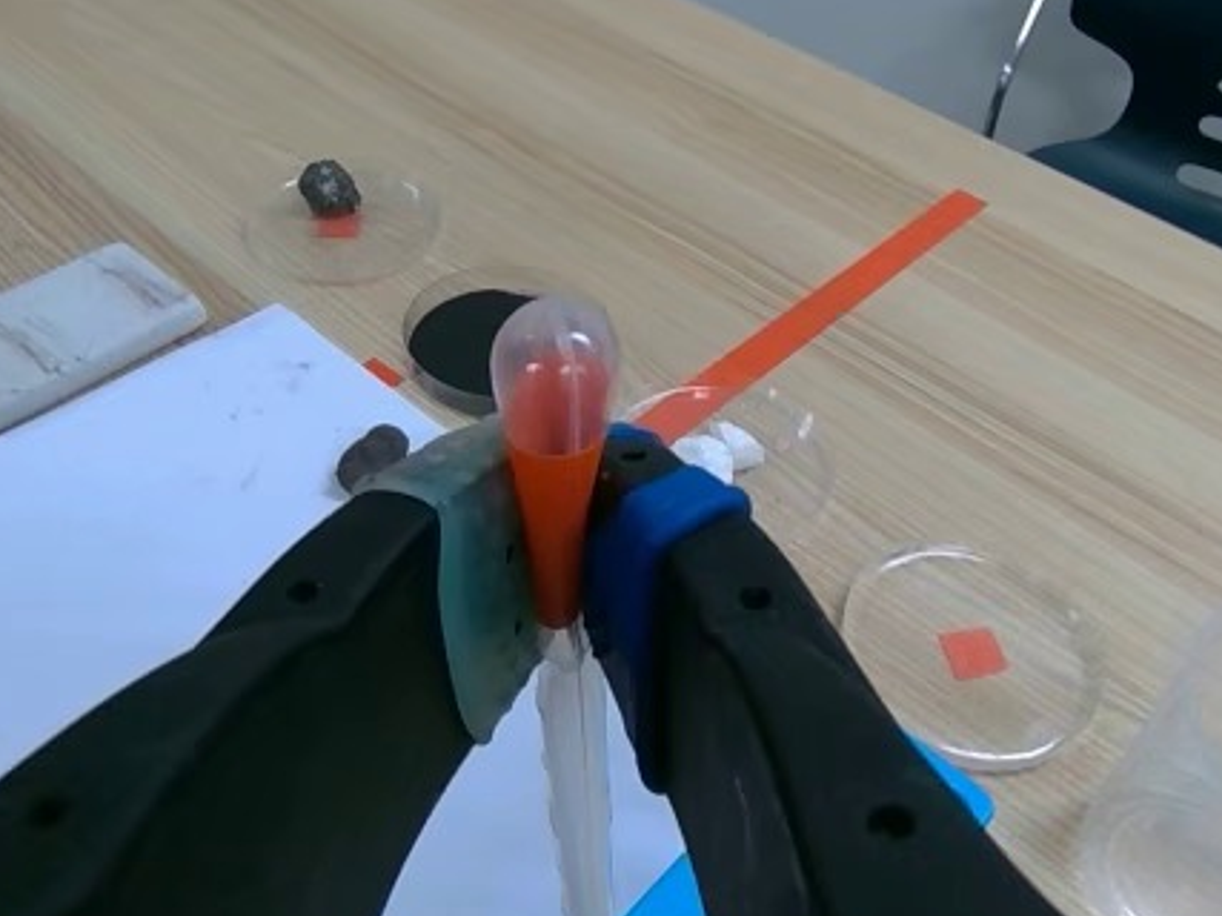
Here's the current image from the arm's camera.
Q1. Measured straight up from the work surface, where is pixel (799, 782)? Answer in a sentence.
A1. It's 26.9 centimetres up.

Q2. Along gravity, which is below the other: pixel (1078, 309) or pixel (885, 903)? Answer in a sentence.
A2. Pixel (1078, 309) is lower.

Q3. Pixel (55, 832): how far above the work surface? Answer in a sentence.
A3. It's 27.0 centimetres up.

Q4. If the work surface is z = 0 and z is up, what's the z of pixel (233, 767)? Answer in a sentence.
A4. It's 26.5 centimetres up.

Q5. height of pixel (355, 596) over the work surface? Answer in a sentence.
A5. It's 26.1 centimetres up.

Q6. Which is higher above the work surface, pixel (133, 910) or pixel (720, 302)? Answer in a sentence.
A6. It's pixel (133, 910).

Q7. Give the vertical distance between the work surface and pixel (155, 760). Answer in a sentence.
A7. It's 26.8 centimetres up.

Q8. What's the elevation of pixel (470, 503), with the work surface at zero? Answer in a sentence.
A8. Its height is 25.3 centimetres.

